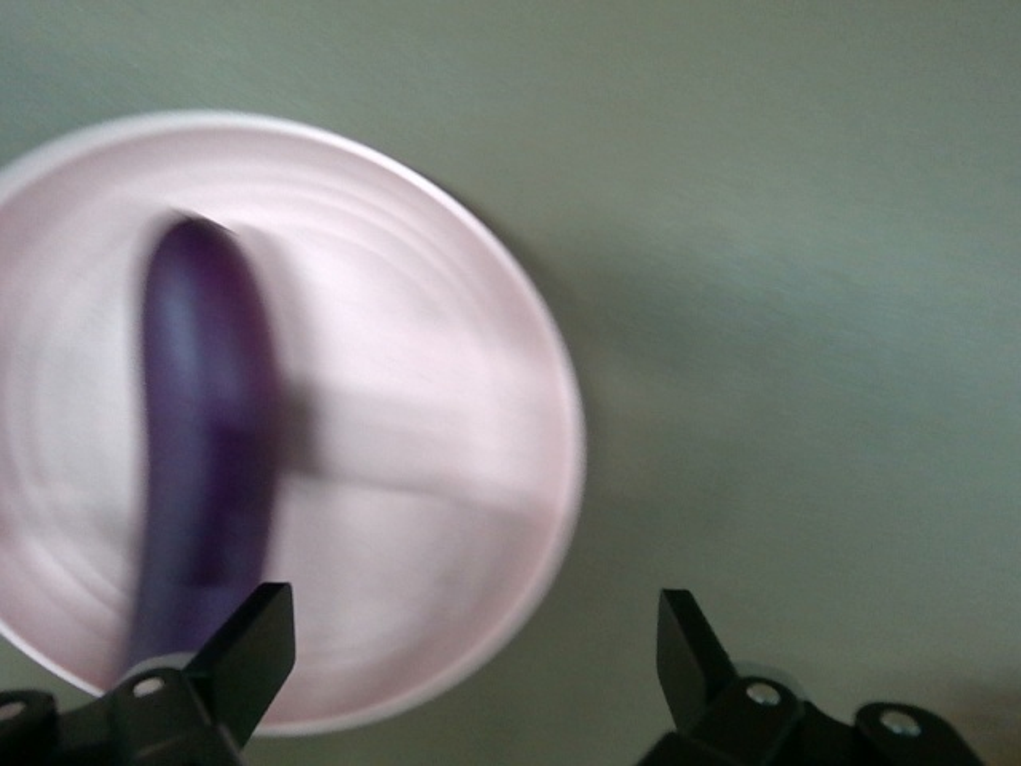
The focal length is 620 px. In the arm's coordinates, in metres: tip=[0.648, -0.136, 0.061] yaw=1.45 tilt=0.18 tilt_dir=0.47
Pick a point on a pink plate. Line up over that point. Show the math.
Pink plate: at (417, 529)
Spot straight below the gripper: (470, 535)
Offset right in the picture ≈ -0.018 m
Offset up in the picture ≈ 0.002 m
Picture right, in the arm's axes = (cos(yaw), sin(yaw)) = (cos(1.45), sin(1.45)) = (0.121, 0.993)
Picture up, in the arm's axes = (-sin(yaw), cos(yaw)) = (-0.993, 0.121)
Move = offset right × picture right + offset up × picture up = -0.018 × (0.121, 0.993) + 0.002 × (-0.993, 0.121) = (-0.004, -0.018) m
Goal = tip + move = (0.648, -0.136) + (-0.004, -0.018) = (0.644, -0.154) m
Distance to move = √((-0.004)² + (-0.018)²) = 0.018 m
Lined up before the move (within 0.02 m)? 0.018 < 0.02, so yes
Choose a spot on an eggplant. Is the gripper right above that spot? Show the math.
Eggplant: at (200, 439)
Spot straight below the gripper: (470, 535)
Offset right in the picture ≈ -0.070 m
Offset up in the picture ≈ 0.050 m
Picture right, in the arm's axes = (cos(yaw), sin(yaw)) = (cos(1.45), sin(1.45)) = (0.121, 0.993)
Picture up, in the arm's axes = (-sin(yaw), cos(yaw)) = (-0.993, 0.121)
Move = offset right × picture right + offset up × picture up = -0.070 × (0.121, 0.993) + 0.050 × (-0.993, 0.121) = (-0.058, -0.063) m
Goal = tip + move = (0.648, -0.136) + (-0.058, -0.063) = (0.590, -0.199) m
Distance to move = √((-0.058)² + (-0.063)²) = 0.086 m
Lined up (within 0.02 m)? 0.086 ≥ 0.02, so no
